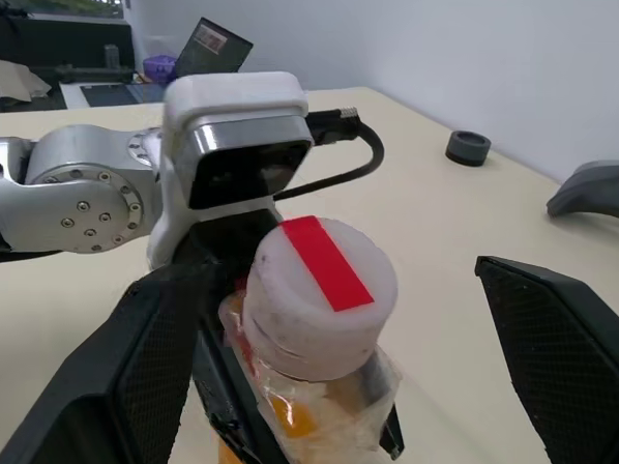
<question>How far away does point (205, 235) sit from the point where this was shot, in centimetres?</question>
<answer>Its depth is about 16.2 centimetres.</answer>
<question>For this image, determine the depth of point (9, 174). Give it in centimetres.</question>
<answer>Roughly 17.8 centimetres.</answer>
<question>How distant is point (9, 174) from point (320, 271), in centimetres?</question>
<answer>Around 15.9 centimetres, point to point.</answer>
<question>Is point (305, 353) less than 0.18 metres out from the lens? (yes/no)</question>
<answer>Yes.</answer>
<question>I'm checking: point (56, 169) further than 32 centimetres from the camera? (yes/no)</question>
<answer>No.</answer>
